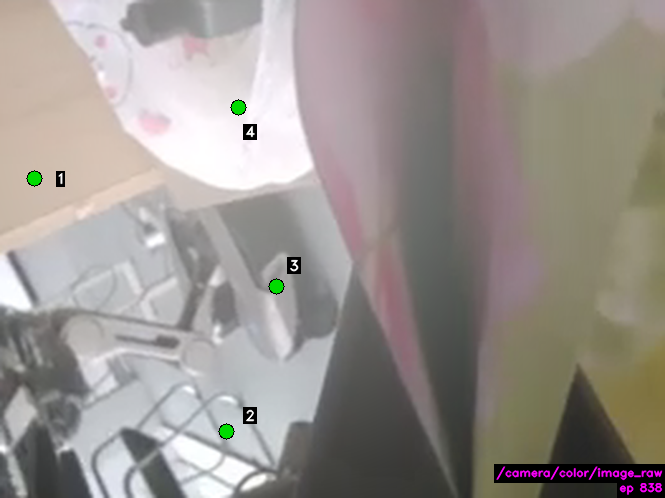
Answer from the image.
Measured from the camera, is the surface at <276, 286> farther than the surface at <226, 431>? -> No.
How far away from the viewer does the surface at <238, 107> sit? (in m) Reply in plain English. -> The surface at <238, 107> has a depth from the camera of 0.72 m.
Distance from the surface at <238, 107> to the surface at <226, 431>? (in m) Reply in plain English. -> Measured point to point, the surface at <226, 431> and the surface at <238, 107> are 3.20 m apart.
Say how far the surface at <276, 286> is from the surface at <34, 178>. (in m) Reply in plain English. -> Going straight from the surface at <276, 286> to the surface at <34, 178> covers 1.33 m.
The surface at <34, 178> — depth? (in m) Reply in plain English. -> The estimated depth of the surface at <34, 178> from the camera is 0.98 m.
